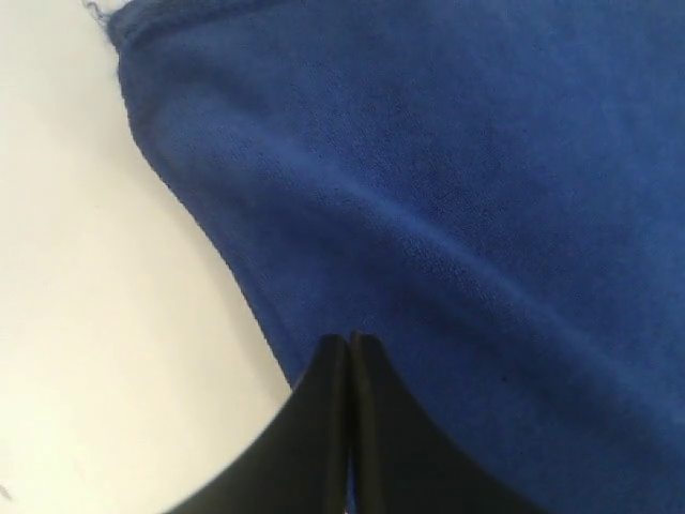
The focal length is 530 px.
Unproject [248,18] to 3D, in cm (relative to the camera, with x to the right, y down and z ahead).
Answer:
(-3.0, -7.1, 17.6)

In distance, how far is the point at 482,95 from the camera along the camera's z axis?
0.18 metres

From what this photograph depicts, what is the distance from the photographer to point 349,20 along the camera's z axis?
17.8 cm

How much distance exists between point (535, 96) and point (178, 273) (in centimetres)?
13.9

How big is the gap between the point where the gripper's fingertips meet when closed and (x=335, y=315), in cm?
4.8

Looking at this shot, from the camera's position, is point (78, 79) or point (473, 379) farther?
point (78, 79)

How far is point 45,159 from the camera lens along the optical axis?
0.639 feet

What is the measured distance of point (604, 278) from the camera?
0.556ft

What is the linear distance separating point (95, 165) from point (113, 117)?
0.065 feet

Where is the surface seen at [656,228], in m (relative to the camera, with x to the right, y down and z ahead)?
(0.103, -0.002, 0.174)

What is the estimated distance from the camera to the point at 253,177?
0.16 metres

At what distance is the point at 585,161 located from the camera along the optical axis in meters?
0.17

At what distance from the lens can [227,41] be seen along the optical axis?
0.565 feet

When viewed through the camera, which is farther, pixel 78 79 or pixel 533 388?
pixel 78 79

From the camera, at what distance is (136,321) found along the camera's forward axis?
0.19 m

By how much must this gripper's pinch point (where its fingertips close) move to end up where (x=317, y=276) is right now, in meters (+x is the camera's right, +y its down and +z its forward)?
(-0.009, -0.018, 0.048)

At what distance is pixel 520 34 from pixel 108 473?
20.1cm

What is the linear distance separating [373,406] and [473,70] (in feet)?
0.42

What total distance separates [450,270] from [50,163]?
14.8cm

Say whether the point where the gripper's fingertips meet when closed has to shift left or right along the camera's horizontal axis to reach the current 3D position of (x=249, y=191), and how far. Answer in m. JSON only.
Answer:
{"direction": "left", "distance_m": 0.030}

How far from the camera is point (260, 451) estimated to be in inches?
2.86

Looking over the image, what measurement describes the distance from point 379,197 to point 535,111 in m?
0.06

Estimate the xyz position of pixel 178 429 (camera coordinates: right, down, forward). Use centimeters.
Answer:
(-5.6, 6.7, 18.2)

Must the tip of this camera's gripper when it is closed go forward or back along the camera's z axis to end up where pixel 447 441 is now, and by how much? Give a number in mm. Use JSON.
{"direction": "back", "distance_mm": 43}
